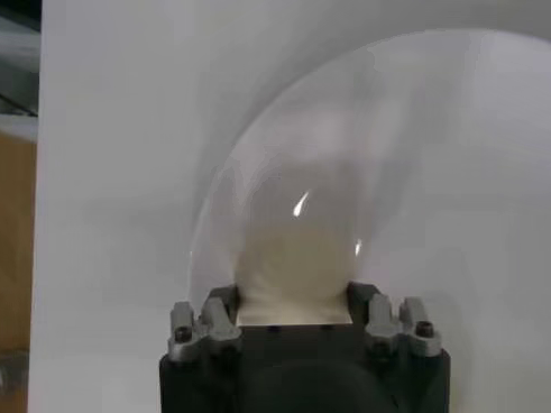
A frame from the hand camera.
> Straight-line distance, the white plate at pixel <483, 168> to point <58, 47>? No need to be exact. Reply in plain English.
Around 29 centimeters.
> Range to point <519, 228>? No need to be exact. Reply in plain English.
Maybe 23 centimeters.
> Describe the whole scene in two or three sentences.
A black and grey gripper reaches in from the bottom of the photo over a large, round, glossy white dish on a white surface. There is a pale cream patch on the dish just in front of the gripper, along with bright glints of light. Something brown and some dark shapes are visible along the left edge.
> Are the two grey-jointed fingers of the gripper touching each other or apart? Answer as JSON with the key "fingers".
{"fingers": "apart"}
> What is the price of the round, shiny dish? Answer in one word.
Unknown
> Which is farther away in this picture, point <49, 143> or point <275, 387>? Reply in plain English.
My answer is point <49, 143>.
